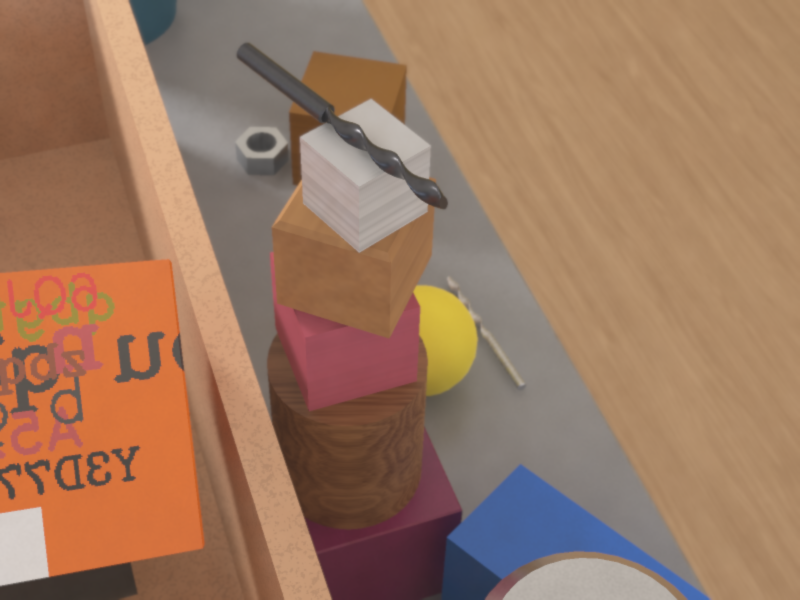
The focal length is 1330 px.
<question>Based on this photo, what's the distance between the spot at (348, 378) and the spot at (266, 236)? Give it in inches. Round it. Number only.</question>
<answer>8</answer>
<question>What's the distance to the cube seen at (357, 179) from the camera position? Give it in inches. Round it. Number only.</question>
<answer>12</answer>
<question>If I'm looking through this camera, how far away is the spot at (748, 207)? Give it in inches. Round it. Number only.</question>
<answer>62</answer>
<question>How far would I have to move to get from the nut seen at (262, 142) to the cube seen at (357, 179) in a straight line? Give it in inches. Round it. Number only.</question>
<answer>11</answer>
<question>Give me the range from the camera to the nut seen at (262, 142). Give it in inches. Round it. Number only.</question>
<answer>22</answer>
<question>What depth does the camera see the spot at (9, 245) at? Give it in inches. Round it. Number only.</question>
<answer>21</answer>
